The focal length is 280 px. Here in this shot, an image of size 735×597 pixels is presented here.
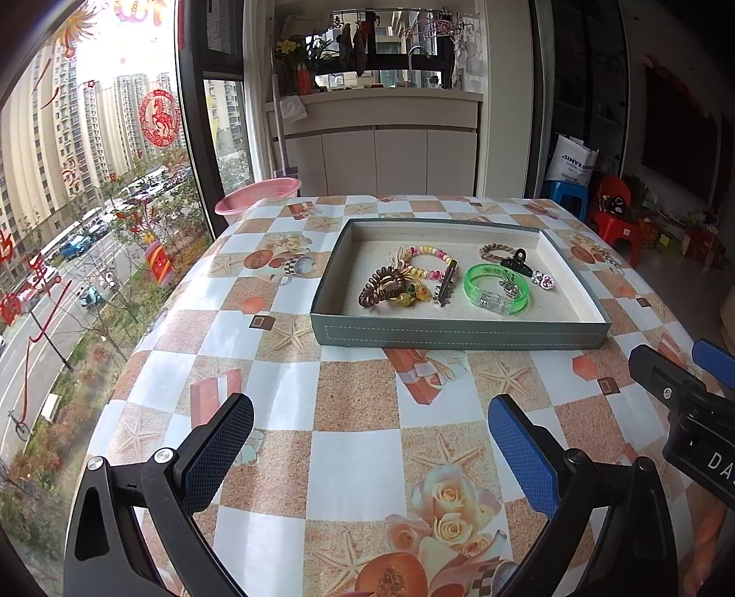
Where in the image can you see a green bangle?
(496,287)

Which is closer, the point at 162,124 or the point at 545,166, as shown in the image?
the point at 162,124

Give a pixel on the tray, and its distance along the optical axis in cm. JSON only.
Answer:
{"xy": [460, 329], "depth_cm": 22.2}

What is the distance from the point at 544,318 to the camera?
0.852 feet

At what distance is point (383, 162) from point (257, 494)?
1603 millimetres

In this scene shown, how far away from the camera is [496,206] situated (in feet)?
1.684

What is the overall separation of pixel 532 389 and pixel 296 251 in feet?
1.112

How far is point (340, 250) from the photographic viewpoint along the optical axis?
334 mm

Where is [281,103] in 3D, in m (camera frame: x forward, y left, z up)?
(1.143, 0.470, 1.115)

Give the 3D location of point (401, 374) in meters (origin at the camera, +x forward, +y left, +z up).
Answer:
(0.226, -0.025, -0.049)

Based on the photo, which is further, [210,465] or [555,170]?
[555,170]

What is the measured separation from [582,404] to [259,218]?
558mm

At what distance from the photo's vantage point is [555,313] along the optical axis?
264 millimetres

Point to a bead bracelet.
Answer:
(427, 257)

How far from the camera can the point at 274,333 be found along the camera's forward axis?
0.266m

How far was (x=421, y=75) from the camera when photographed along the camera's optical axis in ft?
4.794

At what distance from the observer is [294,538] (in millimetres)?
129

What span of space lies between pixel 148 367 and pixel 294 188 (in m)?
1.053

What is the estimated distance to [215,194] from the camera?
105.6cm

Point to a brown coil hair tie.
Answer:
(381, 287)

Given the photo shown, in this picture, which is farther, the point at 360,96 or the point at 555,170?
the point at 555,170

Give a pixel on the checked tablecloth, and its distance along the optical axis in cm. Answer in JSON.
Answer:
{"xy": [354, 459], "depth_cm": 17.3}
